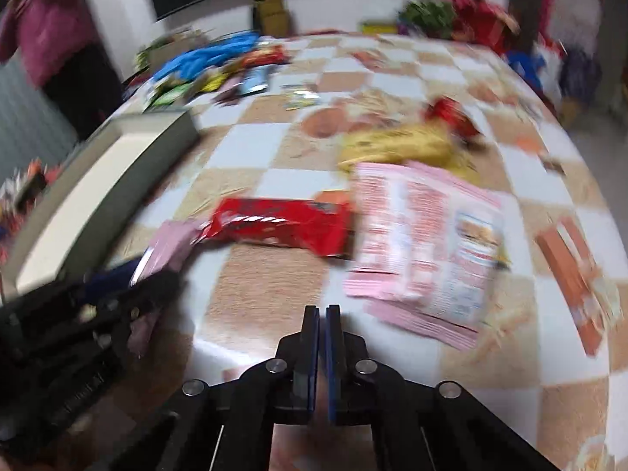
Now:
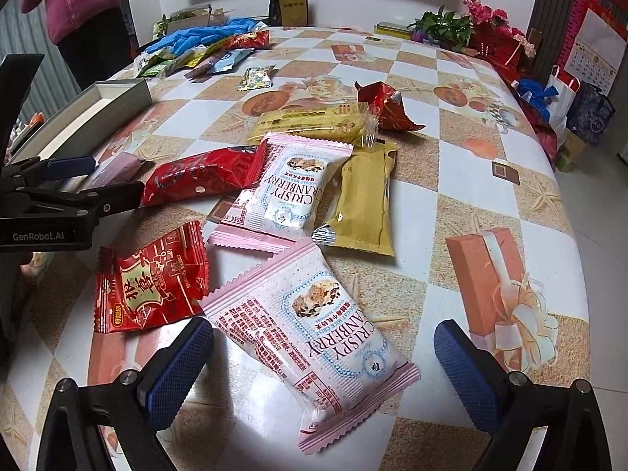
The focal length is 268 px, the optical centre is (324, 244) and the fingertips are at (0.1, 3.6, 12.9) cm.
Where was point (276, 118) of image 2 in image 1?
[360, 140]
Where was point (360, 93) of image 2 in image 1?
[430, 110]
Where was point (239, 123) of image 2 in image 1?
[310, 146]
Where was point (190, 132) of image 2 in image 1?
[255, 161]
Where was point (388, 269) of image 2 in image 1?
[506, 273]
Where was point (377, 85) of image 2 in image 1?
[441, 100]
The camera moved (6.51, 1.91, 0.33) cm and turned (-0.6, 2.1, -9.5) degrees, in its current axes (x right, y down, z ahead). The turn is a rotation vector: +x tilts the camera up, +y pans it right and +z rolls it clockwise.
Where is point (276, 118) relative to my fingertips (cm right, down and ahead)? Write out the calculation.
Same point in image 1: (360, 140)
Lens distortion: too large to triangulate
Depth by eye ≈ 17.5 cm
Right of the camera ≈ -3.4 cm
Down from the camera ≈ -9.0 cm
Offset = (right, down, depth) − fingertips = (-3.4, -9.0, 17.5) − (0.1, 3.6, 12.9) = (-3.5, -12.6, 4.6) cm
Between the fingers? no
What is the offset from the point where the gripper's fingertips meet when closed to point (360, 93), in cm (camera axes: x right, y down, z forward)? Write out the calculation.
Same point in image 1: (430, 110)
Lens distortion: too large to triangulate
Depth by eye ≈ 17.7 cm
Right of the camera ≈ 2.7 cm
Down from the camera ≈ -11.3 cm
Offset = (right, down, depth) − fingertips = (2.7, -11.3, 17.7) − (0.1, 3.6, 12.9) = (2.6, -14.9, 4.8) cm
Between the fingers? no
